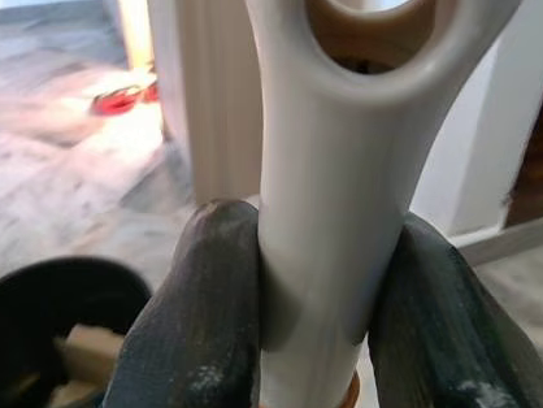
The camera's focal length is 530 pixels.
Between the surface at x=353, y=163 and the surface at x=22, y=372, the nearer to the camera turns out to be the surface at x=353, y=163.
The surface at x=157, y=306 has a depth from the camera of 6.8 centimeters.
The estimated depth of the surface at x=278, y=179 from the camera is 6.9 centimeters.
The surface at x=214, y=268 and the surface at x=157, y=306 are 0.9 centimeters apart.
The camera sees the surface at x=307, y=383 at a depth of 9.6 centimeters.
Seen from the camera, the surface at x=496, y=105 lies at a depth of 93.5 centimeters.
The surface at x=353, y=163 and the surface at x=307, y=383 sit about 5.0 centimeters from each other.
The surface at x=214, y=268 is at a depth of 7.1 centimeters.
